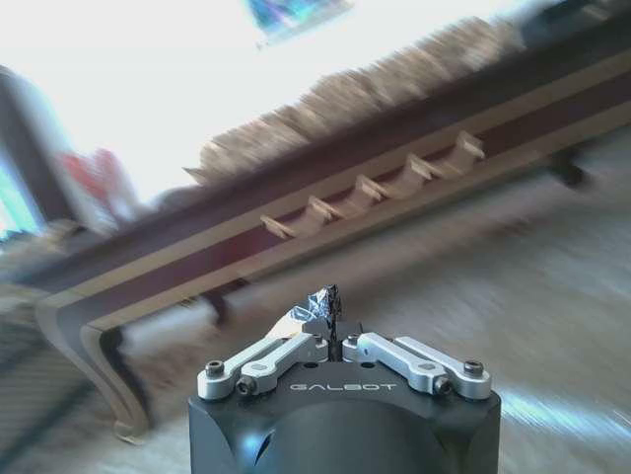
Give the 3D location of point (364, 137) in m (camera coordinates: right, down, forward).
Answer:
(0.104, -0.198, 0.753)

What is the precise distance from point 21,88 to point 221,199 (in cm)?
254.8

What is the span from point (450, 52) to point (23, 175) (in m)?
2.644

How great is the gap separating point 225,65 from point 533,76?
2.058 metres

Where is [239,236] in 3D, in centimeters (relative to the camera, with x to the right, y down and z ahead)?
(-15.2, -0.7, 82.1)

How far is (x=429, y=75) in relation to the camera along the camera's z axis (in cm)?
193.3

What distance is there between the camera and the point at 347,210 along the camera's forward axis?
31.32 inches

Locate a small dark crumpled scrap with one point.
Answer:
(323,299)

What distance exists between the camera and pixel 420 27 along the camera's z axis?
2253mm

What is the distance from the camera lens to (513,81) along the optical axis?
2.375ft

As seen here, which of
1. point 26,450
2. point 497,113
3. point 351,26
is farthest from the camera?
point 351,26

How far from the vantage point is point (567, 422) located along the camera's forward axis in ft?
2.019

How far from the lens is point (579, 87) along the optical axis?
0.737 metres

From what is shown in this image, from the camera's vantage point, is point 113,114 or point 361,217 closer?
point 361,217

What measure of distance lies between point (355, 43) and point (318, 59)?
0.238 m

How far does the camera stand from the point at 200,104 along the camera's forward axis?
2.447 meters

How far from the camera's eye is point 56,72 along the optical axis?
242.2cm

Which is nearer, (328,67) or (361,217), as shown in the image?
(361,217)
